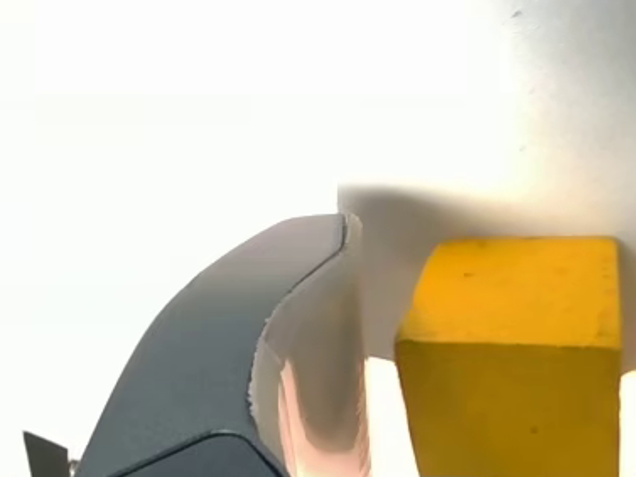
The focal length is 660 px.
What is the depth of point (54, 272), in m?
0.20
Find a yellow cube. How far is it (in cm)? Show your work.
Location: (515, 359)
Edge pixels: (397, 364), (621, 364)
Size in pixels = 621 - 397 = 224 px
Actual size ≈ 3.8 cm
Distance from the camera = focal length · actual size / size in pixels = 660 · 3.8 / 224 = 11.2 cm
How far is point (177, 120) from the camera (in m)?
0.16
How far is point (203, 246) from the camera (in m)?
0.17
